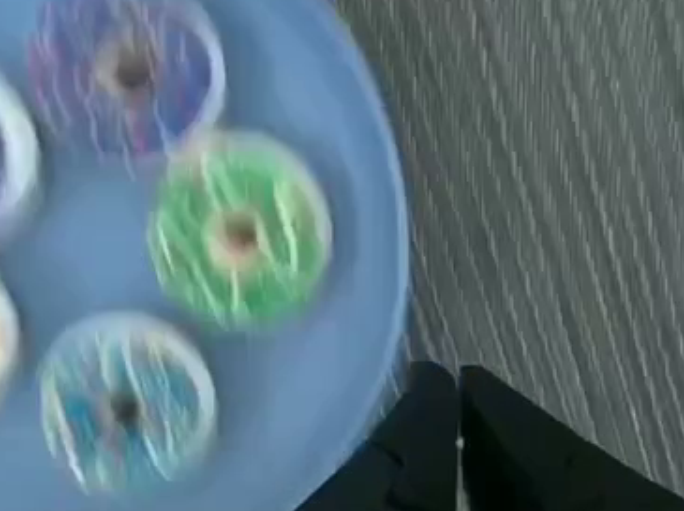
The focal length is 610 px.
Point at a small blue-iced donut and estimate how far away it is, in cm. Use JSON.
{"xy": [126, 382], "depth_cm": 17.7}
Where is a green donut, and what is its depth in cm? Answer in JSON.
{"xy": [238, 223], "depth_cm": 16.6}
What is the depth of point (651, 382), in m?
0.20
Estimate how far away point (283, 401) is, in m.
0.19
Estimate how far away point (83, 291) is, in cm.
18.2
